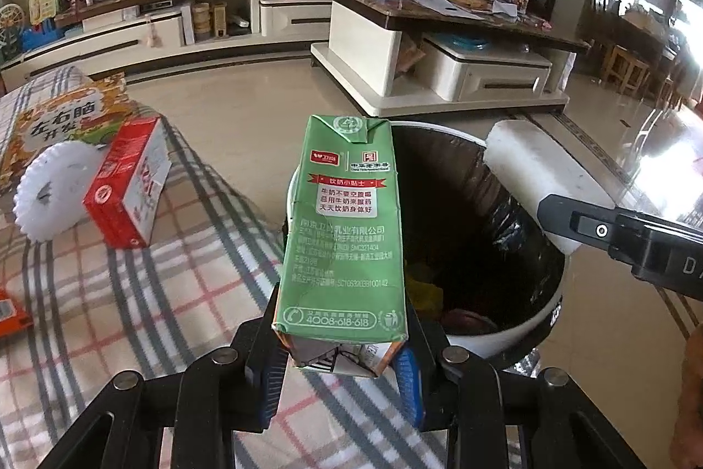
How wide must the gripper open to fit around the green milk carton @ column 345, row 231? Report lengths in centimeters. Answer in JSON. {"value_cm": 3.2}
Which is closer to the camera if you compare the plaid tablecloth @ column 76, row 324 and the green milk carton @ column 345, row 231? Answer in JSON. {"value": "green milk carton"}
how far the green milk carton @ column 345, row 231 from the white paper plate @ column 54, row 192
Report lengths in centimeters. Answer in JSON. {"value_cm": 21.6}
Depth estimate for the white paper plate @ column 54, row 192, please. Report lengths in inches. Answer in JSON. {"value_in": 6.9}
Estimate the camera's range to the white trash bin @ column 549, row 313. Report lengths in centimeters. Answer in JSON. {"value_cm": 16.7}
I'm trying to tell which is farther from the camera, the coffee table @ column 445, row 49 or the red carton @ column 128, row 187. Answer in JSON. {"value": "coffee table"}
